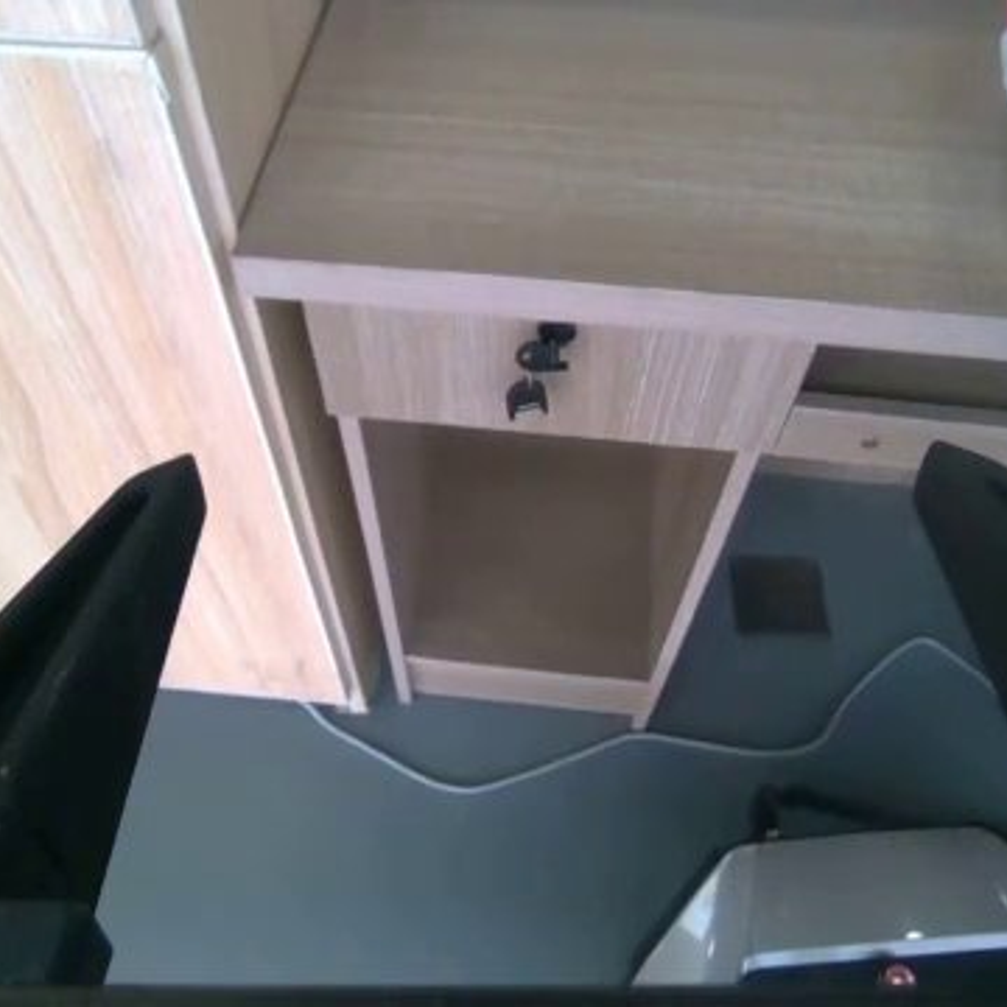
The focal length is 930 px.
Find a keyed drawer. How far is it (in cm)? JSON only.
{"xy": [683, 390], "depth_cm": 55.3}
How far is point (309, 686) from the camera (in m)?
0.96
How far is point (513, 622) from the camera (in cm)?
100.7
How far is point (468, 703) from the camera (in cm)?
109.4
